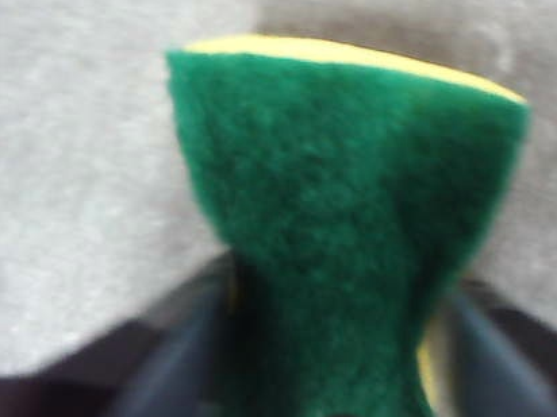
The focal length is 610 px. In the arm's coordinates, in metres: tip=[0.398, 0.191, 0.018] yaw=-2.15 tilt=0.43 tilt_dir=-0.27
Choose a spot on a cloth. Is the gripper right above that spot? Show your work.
Cloth: pixel (348, 228)
Spot straight below the gripper: (331, 262)
Offset right in the image ≈ 0.005 m
Offset up in the image ≈ 0.010 m
Image right, in the arm's axes = (cos(yaw), sin(yaw)) = (cos(-2.15), sin(-2.15)) = (-0.547, -0.837)
Image up, in the arm's axes = (-sin(yaw), cos(yaw)) = (0.837, -0.547)
Move = offset right × image right + offset up × image up = 0.005 × (-0.547, -0.837) + 0.010 × (0.837, -0.547) = (0.006, -0.010) m
Goal = tip + move = (0.398, 0.191) + (0.006, -0.010) = (0.404, 0.181) m
Distance to move = √(0.006² + (-0.010)²) = 0.012 m
Lined up (within 0.02 m)? 0.012 < 0.02, so yes
